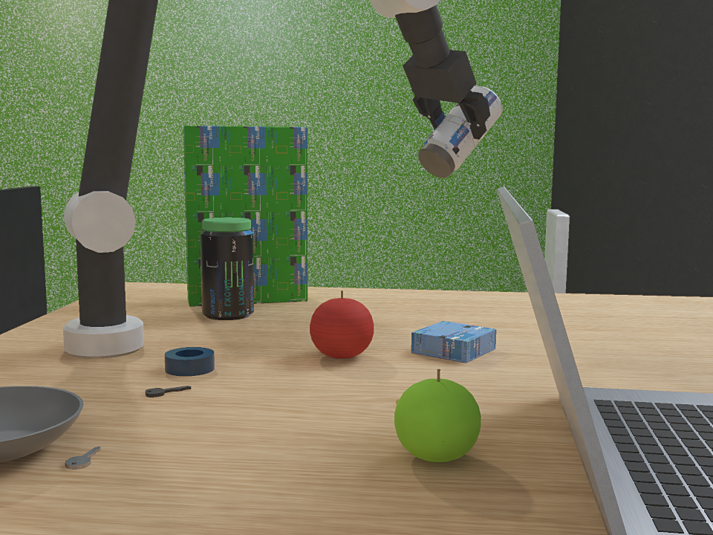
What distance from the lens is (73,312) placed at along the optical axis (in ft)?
3.883

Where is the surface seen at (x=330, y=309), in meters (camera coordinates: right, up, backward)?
(-0.030, -0.049, -0.917)

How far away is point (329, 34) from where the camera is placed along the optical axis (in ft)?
13.157

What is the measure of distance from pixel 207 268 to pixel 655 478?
2.358ft

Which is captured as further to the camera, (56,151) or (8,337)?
(56,151)

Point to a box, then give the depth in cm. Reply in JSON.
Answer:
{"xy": [254, 192], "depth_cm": 123.0}

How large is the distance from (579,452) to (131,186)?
3.402m

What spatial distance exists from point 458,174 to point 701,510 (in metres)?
3.958

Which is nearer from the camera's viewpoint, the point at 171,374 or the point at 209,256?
the point at 171,374

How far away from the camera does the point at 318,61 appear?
13.154 ft

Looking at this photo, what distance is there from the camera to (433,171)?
115.6cm

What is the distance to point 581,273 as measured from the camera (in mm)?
4448

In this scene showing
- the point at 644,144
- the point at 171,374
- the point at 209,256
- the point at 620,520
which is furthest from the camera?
the point at 644,144

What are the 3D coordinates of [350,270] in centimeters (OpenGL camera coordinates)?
(-3.4, -1.8, -425.1)

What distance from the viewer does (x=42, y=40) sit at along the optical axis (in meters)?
3.517

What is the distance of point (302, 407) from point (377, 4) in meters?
0.547

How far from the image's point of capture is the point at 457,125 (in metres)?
1.134

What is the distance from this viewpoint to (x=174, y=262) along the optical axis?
3.888m
